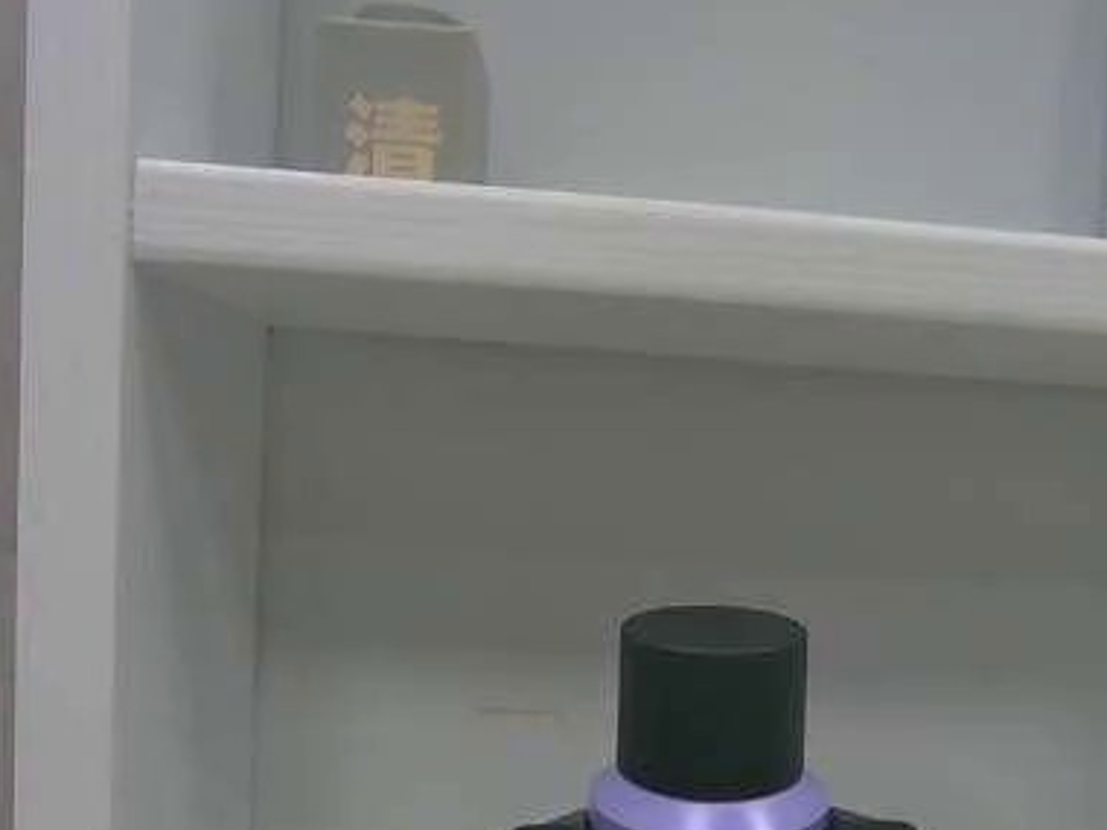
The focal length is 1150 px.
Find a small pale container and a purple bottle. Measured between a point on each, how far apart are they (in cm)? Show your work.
Small pale container: pixel (403, 91), depth ≈ 23.1 cm
Purple bottle: pixel (709, 816), depth ≈ 19.6 cm
Gap in the image plane ≈ 15.2 cm
Depth gap = 23.1 − 19.6 = 3.5 cm
Straight-line distance = √(gap in the image plane² + depth gap²) = √(15.2² + 3.5²) = 15.6 cm
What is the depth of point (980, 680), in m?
0.312
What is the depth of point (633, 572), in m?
0.303
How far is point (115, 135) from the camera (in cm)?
19.0
